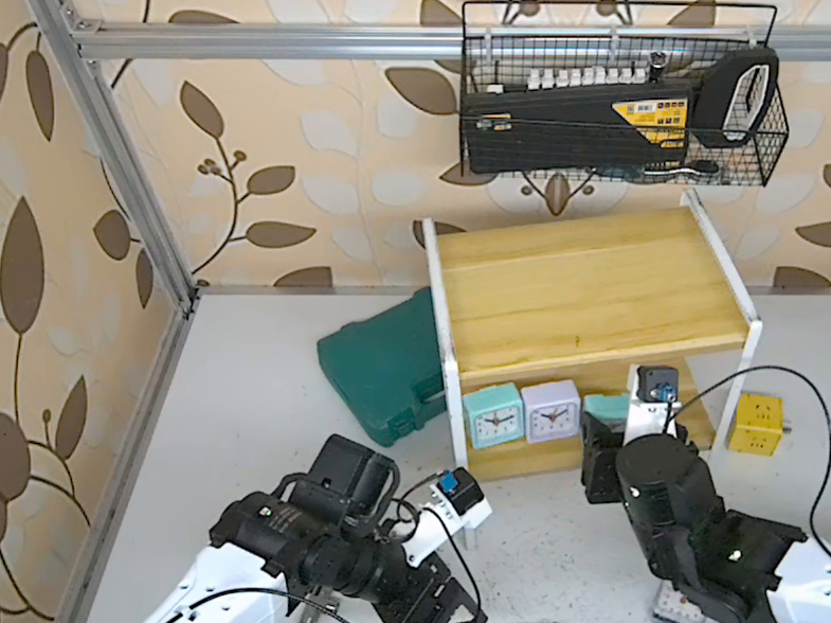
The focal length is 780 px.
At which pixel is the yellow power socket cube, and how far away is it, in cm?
(759, 426), 100.2 cm
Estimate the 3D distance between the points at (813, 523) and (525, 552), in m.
0.422
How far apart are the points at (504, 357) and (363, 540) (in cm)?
20.5
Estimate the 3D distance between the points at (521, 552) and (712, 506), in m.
0.380
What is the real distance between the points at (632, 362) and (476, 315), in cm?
15.4
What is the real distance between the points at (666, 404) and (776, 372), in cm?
9.8
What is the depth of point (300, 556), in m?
0.549
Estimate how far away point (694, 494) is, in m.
0.596
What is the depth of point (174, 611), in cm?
49.8
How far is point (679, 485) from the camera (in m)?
0.588
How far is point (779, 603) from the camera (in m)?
0.566
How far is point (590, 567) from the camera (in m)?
0.938
